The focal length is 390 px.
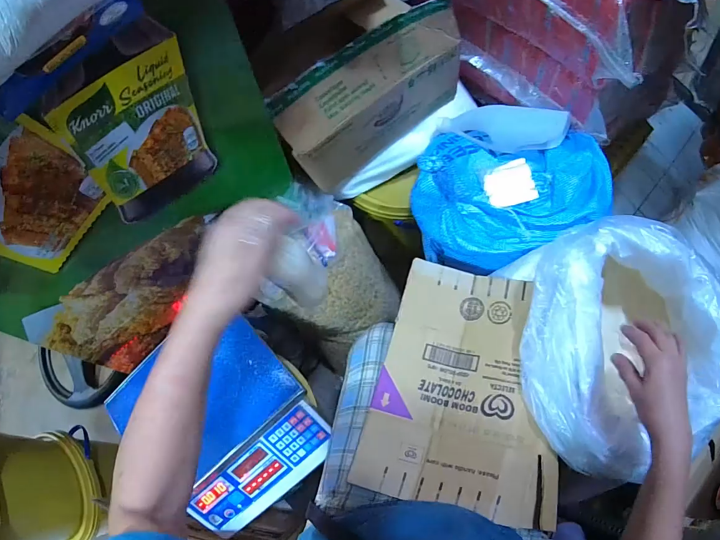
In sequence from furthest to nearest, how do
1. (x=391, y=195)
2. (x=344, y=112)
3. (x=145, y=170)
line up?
(x=391, y=195), (x=344, y=112), (x=145, y=170)

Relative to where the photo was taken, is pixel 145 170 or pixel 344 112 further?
pixel 344 112

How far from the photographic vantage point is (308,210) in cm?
64.9

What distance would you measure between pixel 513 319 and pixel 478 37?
0.542 meters

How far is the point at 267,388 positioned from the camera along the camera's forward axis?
0.532 meters

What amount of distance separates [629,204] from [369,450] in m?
1.199

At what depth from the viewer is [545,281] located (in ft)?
1.417

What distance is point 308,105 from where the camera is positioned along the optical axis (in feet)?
1.615

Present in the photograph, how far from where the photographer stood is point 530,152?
0.581 meters

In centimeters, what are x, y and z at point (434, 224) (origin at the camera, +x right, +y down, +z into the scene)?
(11.2, -7.0, 57.0)

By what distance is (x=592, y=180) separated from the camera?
55.9 centimetres

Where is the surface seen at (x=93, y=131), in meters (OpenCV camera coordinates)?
(-0.262, -0.149, 0.298)

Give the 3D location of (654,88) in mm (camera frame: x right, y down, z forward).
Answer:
(839, -563, 769)

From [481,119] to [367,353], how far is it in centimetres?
43.6

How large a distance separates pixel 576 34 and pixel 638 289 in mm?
402

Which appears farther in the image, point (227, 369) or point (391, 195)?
point (391, 195)

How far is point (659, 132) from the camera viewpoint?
123.9cm

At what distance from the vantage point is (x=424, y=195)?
1.863 feet

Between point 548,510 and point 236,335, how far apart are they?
0.511 metres

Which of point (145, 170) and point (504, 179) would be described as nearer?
point (145, 170)

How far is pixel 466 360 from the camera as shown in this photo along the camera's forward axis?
0.489 metres

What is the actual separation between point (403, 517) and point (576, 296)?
0.323 meters

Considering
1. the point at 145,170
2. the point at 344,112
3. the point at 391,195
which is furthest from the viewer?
the point at 391,195
